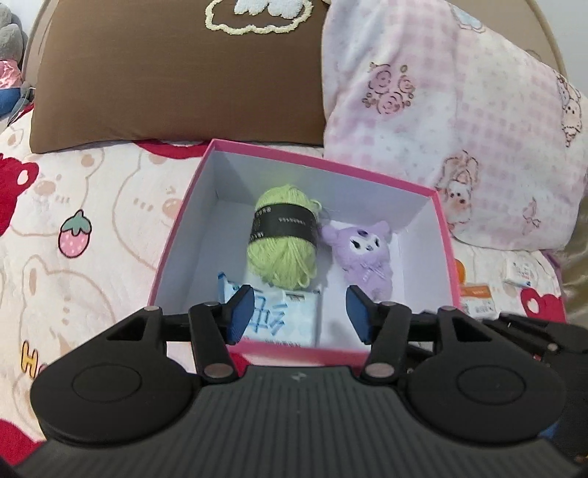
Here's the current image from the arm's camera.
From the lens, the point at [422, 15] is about twenty-six centimetres away.
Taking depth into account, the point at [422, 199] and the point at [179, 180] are thirty-four centimetres apart.
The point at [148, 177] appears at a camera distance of thirty-seven centimetres.
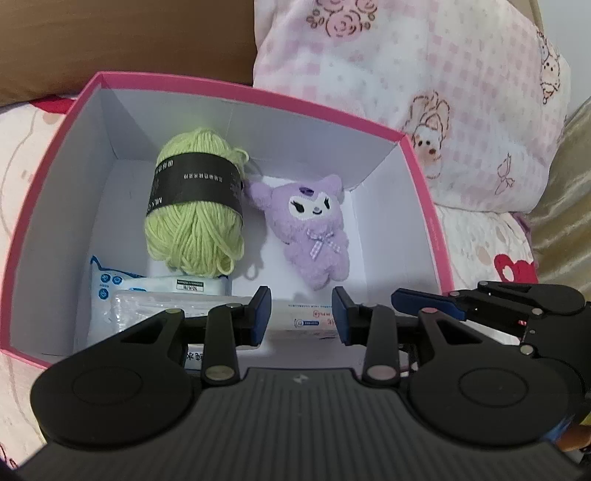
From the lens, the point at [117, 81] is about sixteen centimetres away.
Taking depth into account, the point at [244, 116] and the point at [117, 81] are eleven centimetres apart.
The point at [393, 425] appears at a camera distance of four centimetres.
